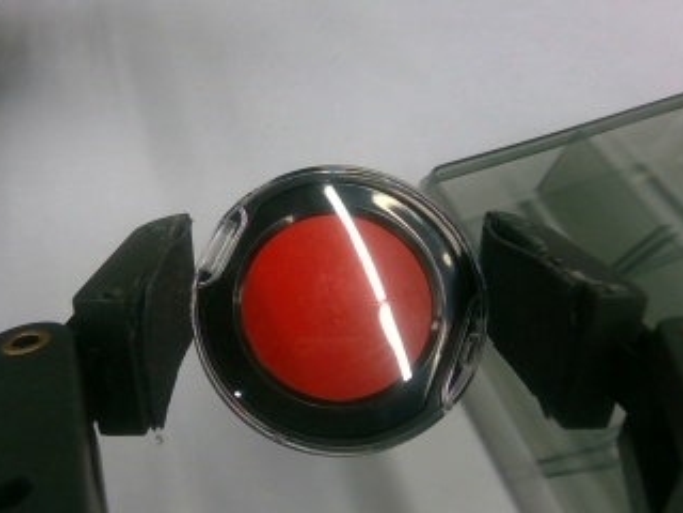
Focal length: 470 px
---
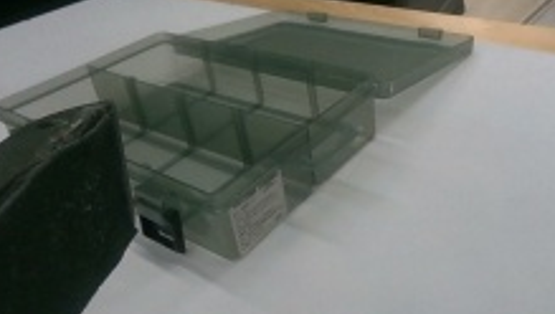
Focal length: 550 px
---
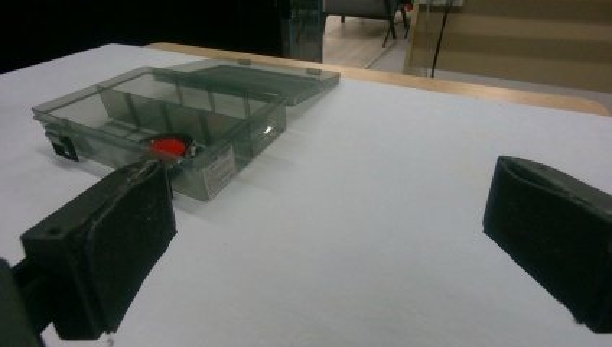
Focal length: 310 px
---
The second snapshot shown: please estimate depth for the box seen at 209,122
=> 332 mm or so.
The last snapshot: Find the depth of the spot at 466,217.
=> 214 mm, roughly.
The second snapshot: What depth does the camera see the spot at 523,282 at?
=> Somewhere near 220 mm.
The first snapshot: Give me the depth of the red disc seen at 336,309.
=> I'd say 86 mm.
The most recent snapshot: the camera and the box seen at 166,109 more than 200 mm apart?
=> Yes
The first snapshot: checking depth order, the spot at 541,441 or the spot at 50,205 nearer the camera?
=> I'd say the spot at 541,441.
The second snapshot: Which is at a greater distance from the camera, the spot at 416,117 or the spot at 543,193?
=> That would be the spot at 416,117.
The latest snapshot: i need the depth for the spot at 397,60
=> 2640 mm or so.
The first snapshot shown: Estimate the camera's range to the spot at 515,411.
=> It's roughly 162 mm from the lens.
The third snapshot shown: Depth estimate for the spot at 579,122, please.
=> It's roughly 314 mm from the lens.
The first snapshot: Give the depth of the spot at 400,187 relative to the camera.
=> The depth is 93 mm.
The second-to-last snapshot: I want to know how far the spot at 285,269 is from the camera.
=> About 255 mm from the camera.
